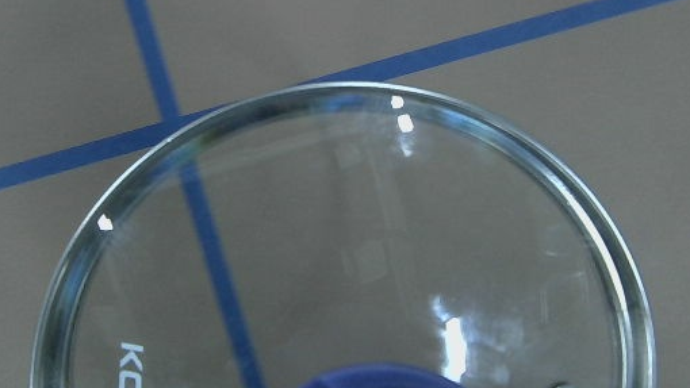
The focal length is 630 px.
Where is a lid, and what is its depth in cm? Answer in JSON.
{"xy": [317, 230], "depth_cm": 27.6}
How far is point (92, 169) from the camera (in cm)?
30.9
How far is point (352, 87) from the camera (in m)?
0.202
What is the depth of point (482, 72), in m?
0.306
